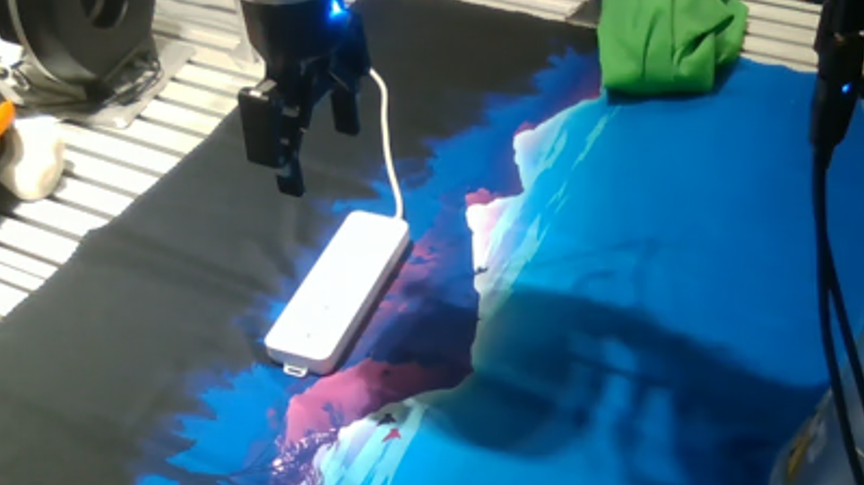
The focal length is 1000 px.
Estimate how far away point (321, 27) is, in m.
0.71
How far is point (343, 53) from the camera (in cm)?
82.8
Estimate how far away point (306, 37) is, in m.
0.71
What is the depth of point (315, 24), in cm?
70.8
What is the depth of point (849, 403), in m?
0.69
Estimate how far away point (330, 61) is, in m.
0.77
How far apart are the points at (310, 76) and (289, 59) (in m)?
0.03
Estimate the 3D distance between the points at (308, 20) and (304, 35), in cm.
1.1
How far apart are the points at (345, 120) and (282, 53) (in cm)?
13.5
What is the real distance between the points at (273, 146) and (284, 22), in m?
0.09
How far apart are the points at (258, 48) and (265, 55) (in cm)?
0.7
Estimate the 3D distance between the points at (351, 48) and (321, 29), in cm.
10.1
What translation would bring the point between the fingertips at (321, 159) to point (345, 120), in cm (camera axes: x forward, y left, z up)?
1.5, -1.8, 3.6
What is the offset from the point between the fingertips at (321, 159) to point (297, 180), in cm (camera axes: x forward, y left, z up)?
-4.4, 1.3, -2.6
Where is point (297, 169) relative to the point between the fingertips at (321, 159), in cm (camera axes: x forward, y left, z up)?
-4.9, 1.2, -1.9
